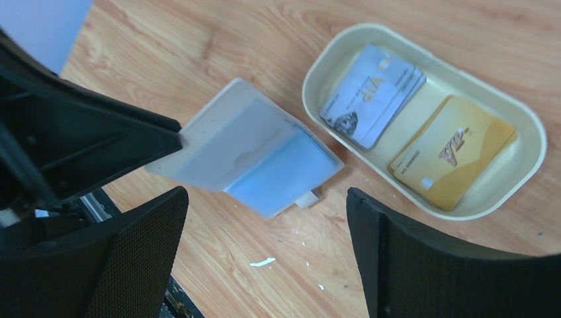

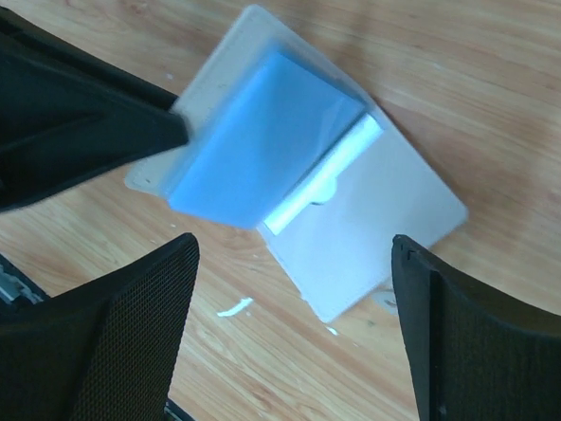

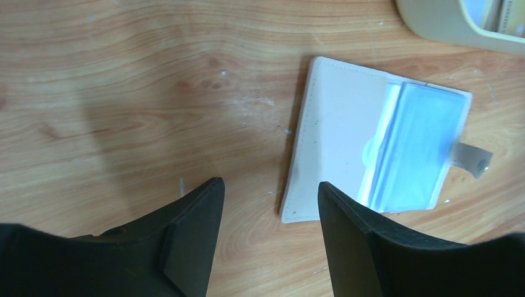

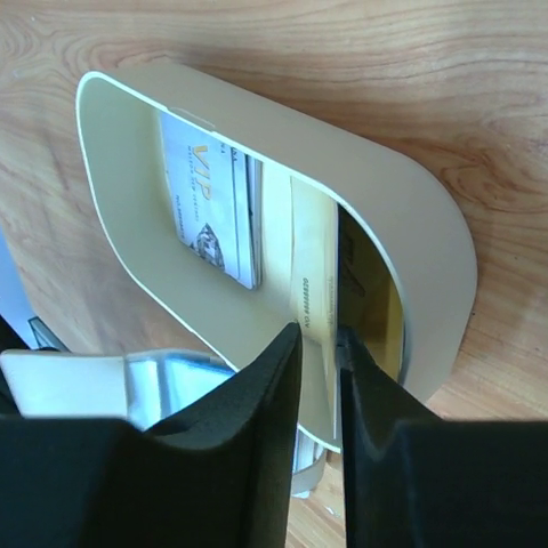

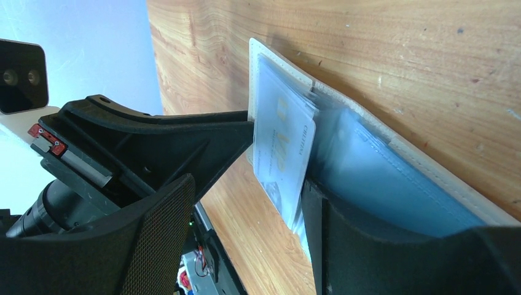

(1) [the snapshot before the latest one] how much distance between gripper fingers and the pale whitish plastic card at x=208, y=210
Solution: approx. 4.3 inches
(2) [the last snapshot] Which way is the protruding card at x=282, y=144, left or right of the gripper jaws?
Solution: right
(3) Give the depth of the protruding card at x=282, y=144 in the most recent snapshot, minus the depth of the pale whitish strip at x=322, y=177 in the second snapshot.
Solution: -3.2 inches
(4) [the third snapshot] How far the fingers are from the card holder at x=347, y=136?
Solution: approx. 2.5 inches
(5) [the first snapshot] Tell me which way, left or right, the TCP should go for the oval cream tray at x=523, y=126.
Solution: right
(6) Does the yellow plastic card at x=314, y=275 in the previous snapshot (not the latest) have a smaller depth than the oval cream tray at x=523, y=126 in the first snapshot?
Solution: yes
